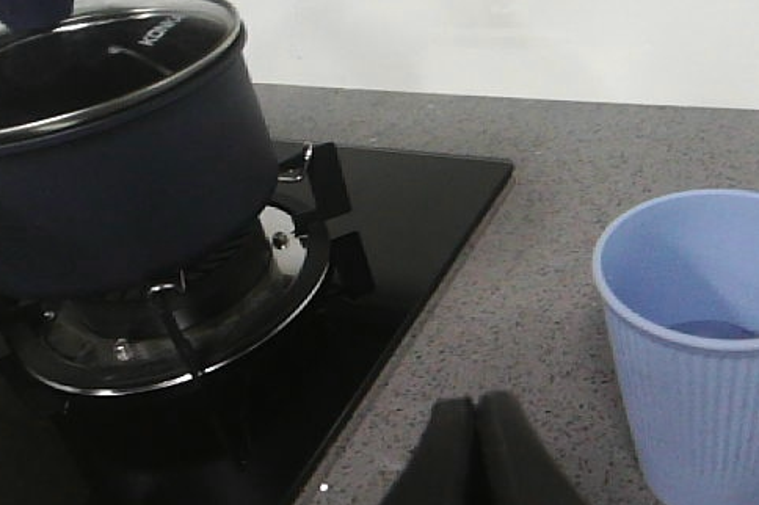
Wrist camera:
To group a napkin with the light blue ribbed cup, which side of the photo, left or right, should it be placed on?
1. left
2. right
2
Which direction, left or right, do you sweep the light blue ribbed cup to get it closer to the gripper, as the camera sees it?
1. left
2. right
1
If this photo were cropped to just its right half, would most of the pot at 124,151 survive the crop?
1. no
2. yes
1
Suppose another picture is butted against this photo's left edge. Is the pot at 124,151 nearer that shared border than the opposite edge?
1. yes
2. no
1
